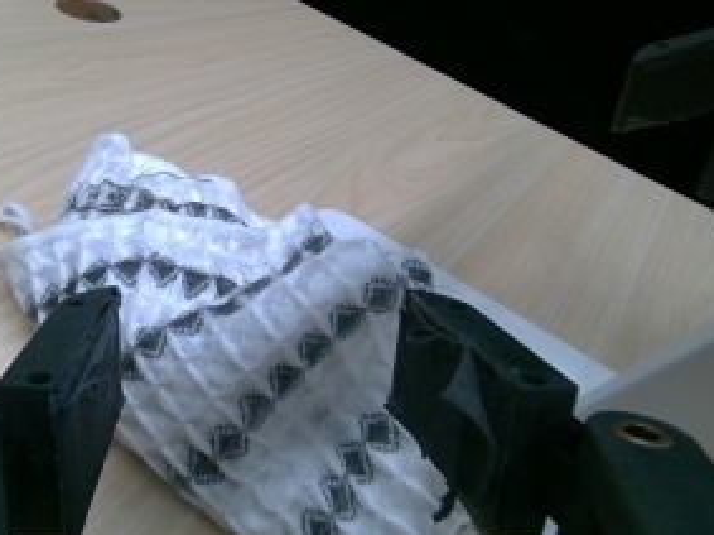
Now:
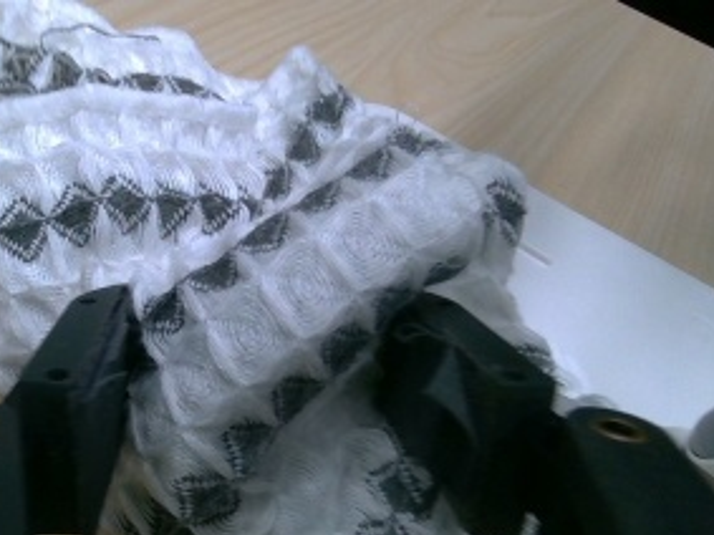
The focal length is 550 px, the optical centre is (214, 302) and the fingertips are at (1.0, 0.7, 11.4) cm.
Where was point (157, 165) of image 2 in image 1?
[190, 255]
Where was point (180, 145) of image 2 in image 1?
[208, 247]
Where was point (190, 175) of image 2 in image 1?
[211, 264]
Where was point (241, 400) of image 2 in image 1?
[216, 405]
